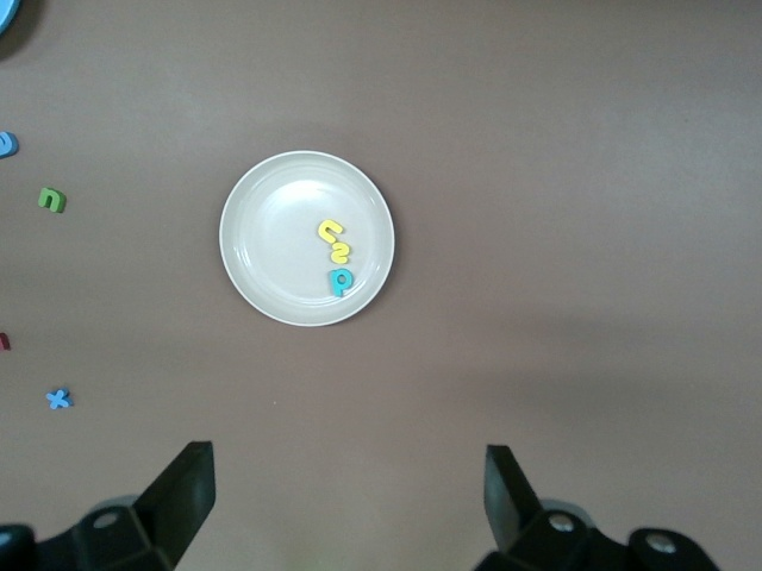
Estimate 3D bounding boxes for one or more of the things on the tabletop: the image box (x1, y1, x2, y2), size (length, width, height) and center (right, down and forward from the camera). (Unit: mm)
white plate: [219, 151, 394, 326]; [194, 193, 21]; [-84, -52, 535] mm

